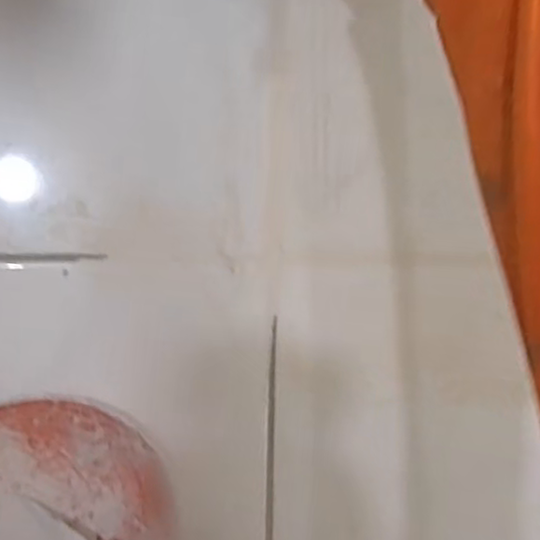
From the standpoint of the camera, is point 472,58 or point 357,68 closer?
point 472,58

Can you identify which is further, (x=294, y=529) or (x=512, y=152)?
(x=294, y=529)

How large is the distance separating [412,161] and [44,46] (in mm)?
286

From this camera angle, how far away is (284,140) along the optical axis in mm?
524

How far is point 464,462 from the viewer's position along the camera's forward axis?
554 mm

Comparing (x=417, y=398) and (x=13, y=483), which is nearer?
(x=13, y=483)

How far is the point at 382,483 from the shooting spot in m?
0.550

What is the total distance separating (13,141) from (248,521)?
339mm

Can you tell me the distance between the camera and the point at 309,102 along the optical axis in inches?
20.84

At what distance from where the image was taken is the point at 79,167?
1.611ft

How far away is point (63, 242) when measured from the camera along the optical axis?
0.488 metres

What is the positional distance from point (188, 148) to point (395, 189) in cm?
16.1

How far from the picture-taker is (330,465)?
54.2 cm

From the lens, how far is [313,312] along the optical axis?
0.535m

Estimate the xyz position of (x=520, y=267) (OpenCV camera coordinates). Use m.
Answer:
(0.105, 0.000, 0.311)

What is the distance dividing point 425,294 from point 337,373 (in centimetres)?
9.1

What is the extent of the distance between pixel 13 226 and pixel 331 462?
306mm

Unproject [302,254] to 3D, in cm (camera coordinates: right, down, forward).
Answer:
(2.4, -1.1, 53.2)

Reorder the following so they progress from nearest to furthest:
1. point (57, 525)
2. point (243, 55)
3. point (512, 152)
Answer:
point (512, 152) → point (57, 525) → point (243, 55)

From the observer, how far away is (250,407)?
52.0 centimetres

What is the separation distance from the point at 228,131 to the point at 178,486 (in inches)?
10.54

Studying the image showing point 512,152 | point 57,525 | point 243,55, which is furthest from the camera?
point 243,55

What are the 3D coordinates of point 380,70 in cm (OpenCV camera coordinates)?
(8.0, -14.6, 54.0)
